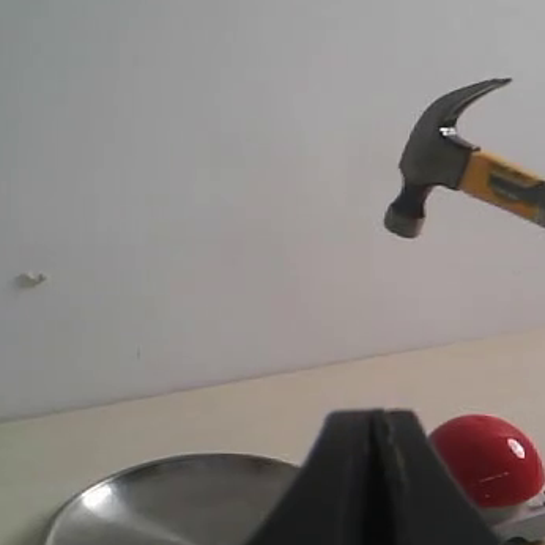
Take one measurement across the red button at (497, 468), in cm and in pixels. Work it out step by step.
Actual size ≈ 7.1 cm
Opposite edges: (464, 416), (520, 503)
Apparent size = √((520 − 464)² + (503 − 416)²) = 103 px
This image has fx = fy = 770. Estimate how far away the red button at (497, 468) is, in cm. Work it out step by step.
Distance = focal length × actual size / apparent size = 770 × 7.1 / 103 = 53.1 cm
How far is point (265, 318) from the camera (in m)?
0.79
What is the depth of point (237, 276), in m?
0.76
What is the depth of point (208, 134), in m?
0.70
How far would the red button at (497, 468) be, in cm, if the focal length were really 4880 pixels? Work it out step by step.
Distance = focal length × actual size / apparent size = 4880 × 7.1 / 103 = 336.4 cm
